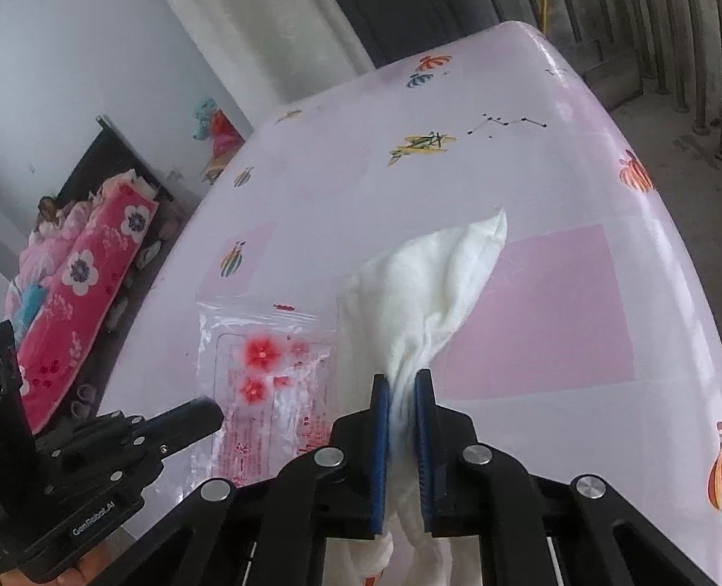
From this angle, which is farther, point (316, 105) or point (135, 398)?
point (316, 105)

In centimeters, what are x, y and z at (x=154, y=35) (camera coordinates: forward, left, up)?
(132.0, 110.7, 130.3)

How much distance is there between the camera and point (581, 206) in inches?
7.15

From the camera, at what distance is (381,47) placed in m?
0.868

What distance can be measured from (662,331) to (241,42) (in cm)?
102.0

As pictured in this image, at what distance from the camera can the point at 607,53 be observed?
89.9cm

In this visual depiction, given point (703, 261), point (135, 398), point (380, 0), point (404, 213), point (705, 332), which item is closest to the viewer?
point (705, 332)

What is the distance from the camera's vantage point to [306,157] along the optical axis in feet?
1.424

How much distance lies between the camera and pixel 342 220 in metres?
0.298

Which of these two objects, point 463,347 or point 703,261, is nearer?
point 463,347

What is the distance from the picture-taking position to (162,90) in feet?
5.133

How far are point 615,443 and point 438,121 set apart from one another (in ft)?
1.054

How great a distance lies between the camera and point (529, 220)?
0.196 metres

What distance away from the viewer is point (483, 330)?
0.170 m

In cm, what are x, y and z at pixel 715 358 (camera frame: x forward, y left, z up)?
(10.0, -14.9, -2.8)

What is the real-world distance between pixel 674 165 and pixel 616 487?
3.319 feet

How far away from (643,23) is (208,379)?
5.169 ft

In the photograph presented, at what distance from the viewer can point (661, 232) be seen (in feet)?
0.477

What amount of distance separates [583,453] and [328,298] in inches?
7.10

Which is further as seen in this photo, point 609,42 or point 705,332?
point 609,42

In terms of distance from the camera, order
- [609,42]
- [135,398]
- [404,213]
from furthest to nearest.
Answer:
[609,42], [135,398], [404,213]

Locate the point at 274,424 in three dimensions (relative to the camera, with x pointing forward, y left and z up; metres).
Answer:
(0.190, 0.048, -0.072)

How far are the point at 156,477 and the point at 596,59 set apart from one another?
4.883 feet
